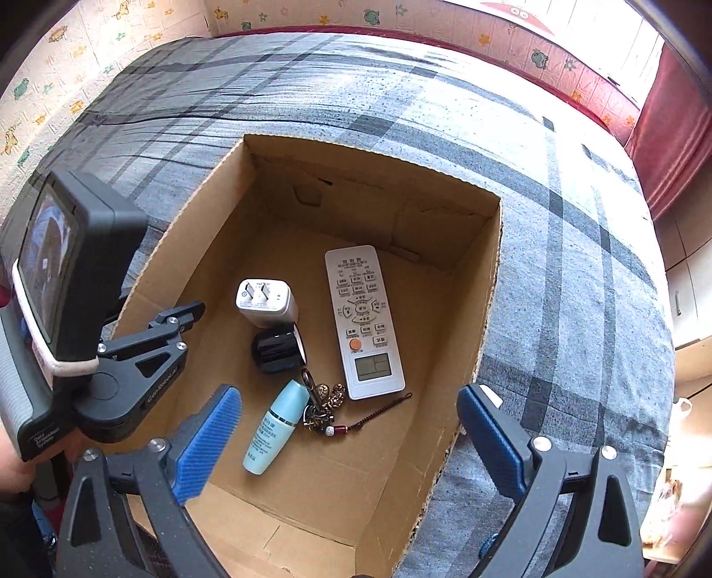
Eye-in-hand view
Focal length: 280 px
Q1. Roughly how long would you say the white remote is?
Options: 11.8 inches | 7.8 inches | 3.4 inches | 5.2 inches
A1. 5.2 inches

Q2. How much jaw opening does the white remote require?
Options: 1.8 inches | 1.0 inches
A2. 1.8 inches

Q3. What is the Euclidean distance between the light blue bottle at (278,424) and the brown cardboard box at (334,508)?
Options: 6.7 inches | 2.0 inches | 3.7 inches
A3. 3.7 inches

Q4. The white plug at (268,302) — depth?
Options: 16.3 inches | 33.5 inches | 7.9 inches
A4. 7.9 inches

